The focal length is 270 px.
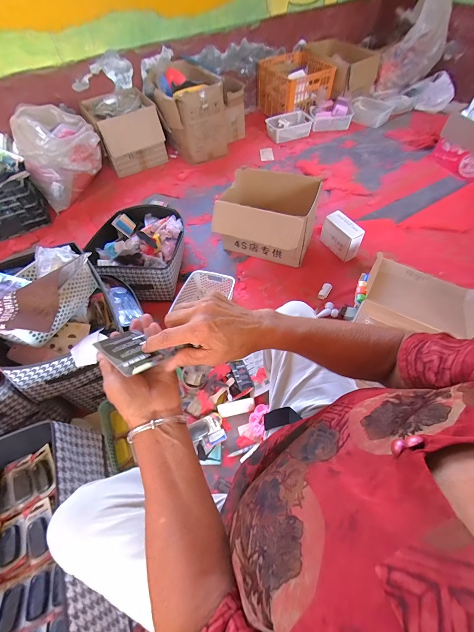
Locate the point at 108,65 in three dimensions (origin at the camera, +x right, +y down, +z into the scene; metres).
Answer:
(-0.745, -1.452, 1.575)

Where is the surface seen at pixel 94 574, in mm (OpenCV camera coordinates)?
(-189, 343, 359)

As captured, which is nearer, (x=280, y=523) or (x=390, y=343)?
(x=280, y=523)

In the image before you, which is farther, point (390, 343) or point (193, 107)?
point (193, 107)

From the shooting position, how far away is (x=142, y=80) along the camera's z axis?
5.490 feet

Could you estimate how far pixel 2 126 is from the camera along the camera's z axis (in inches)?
61.45

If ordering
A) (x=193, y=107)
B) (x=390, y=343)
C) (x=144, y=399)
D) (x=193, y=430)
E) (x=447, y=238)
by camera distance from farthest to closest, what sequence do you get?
(x=193, y=107)
(x=447, y=238)
(x=193, y=430)
(x=390, y=343)
(x=144, y=399)

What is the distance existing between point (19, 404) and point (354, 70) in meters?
2.552

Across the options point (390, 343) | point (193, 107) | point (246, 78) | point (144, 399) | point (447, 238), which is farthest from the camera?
point (246, 78)

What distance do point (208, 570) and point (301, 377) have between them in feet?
1.067

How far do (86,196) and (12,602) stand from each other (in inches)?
68.32

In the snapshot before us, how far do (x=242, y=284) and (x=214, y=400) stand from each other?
52.4 centimetres

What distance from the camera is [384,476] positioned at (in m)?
0.183

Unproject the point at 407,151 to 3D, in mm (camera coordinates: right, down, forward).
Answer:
(1128, -1086, 1795)

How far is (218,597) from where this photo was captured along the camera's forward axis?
221mm

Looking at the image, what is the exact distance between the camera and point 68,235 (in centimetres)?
144.0

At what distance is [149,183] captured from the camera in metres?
1.693

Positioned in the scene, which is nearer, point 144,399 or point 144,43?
point 144,399

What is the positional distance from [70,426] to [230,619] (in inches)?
21.85

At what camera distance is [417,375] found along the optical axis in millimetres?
289

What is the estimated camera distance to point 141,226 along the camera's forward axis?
50.44 inches

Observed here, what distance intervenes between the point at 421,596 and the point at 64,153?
1.828m

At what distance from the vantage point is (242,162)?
5.727 feet
